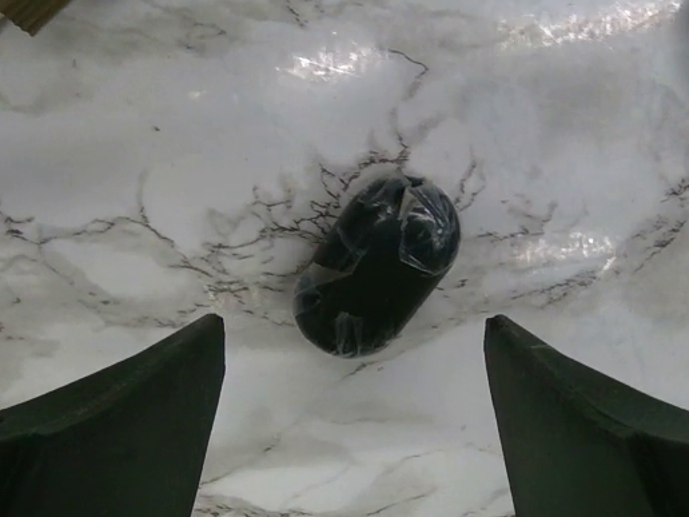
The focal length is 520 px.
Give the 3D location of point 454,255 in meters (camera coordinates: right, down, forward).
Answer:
(0.036, -0.001, 0.168)

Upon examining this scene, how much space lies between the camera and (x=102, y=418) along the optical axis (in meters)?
0.085

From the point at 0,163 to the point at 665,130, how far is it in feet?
0.749

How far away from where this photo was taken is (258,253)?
0.625 feet

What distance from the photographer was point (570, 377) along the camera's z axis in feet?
0.304

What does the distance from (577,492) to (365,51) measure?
0.140 meters

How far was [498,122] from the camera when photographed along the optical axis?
0.172 metres

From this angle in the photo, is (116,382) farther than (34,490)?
Yes

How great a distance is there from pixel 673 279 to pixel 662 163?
0.043 meters

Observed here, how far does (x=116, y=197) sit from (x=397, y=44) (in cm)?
11.0

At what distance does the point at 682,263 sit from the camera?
7.13 inches

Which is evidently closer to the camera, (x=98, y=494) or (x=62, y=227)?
(x=98, y=494)

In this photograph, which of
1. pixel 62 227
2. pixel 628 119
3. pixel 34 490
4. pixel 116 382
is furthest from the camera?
pixel 62 227

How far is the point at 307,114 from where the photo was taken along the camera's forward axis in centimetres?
17.6

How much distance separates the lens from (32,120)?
0.182 meters

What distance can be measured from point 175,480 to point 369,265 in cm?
8.0

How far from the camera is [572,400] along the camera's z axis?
82 mm

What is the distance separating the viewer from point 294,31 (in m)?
0.169

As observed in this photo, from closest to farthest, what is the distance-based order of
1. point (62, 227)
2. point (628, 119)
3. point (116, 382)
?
point (116, 382)
point (628, 119)
point (62, 227)

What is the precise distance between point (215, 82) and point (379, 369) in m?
0.118

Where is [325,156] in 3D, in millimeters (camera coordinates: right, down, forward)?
(-6, -35, 179)

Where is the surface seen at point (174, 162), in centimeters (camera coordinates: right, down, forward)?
(-5.8, -3.3, 18.3)
